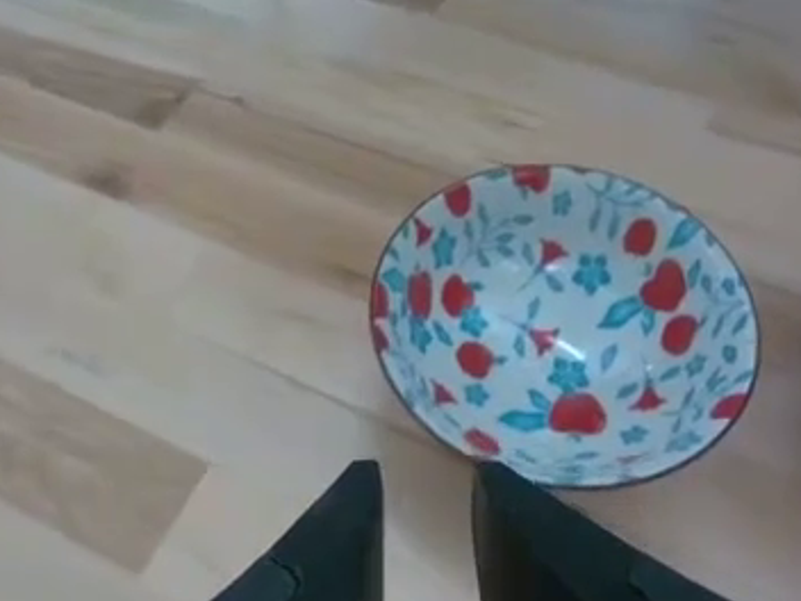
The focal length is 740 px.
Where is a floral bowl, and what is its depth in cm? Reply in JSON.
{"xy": [563, 317], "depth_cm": 27.9}
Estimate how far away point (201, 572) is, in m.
0.250
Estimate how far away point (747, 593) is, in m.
0.240
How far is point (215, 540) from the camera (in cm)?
25.5
